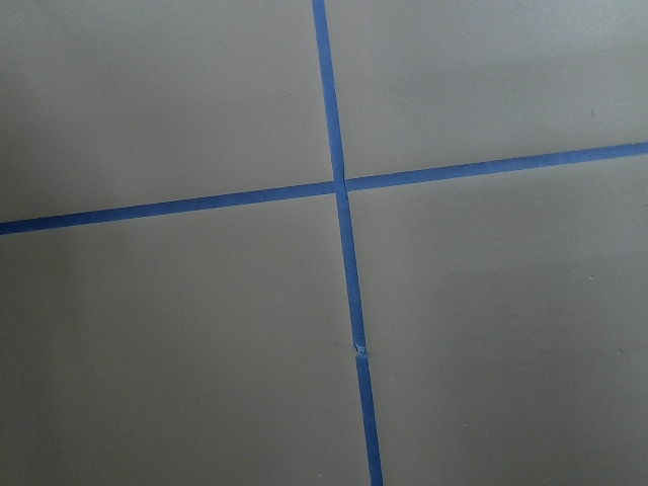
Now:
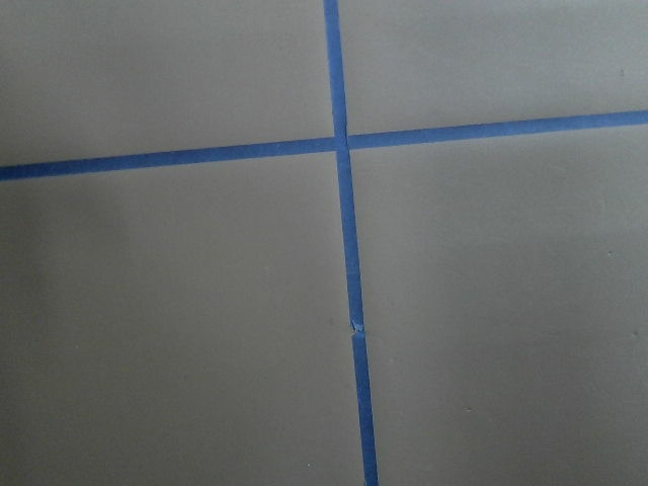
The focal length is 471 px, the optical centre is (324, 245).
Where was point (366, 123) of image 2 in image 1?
[361, 167]
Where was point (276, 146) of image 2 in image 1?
[284, 191]
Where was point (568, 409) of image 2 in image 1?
[559, 423]
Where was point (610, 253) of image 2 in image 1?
[591, 277]
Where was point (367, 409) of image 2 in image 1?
[371, 424]
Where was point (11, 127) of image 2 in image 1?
[60, 183]
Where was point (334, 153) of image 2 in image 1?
[334, 195]
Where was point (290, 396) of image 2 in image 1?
[301, 412]
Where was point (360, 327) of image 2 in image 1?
[363, 349]
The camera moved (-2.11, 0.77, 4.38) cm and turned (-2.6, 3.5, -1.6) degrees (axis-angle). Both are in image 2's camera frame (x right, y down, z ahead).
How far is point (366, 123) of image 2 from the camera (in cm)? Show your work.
In image 1: (361, 167)
Lens distortion: small
Corrected for the turn = (361, 167) rotated by (2.6, -3.5, 1.6) degrees = (335, 146)
Disparity in x = 335 - 366 = -31 px
Pixels from centre = 335 - 324 = 11 px
Depth = (focal length × move right - pixels from centre × move ahead) / disparity = (471 × (-2.11) - 11 × 4.38) / (-31) = (-993.81 - 48.18) / (-31) = -1041.99 / (-31) = 33.6 cm
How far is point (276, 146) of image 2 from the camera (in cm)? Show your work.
In image 1: (284, 191)
Lens distortion: small
Corrected for the turn = (284, 191) rotated by (2.6, -3.5, 1.6) degrees = (256, 167)
Disparity in y = 167 - 146 = 21 px
Pixels from centre = 167 - 245 = -78 px
Depth = (focal length × move down - pixels from centre × move ahead) / disparity = (471 × 0.77 - (-78) × 4.38) / 21 = (362.67 - (-341.64)) / 21 = 704.31 / 21 = 33.5 cm
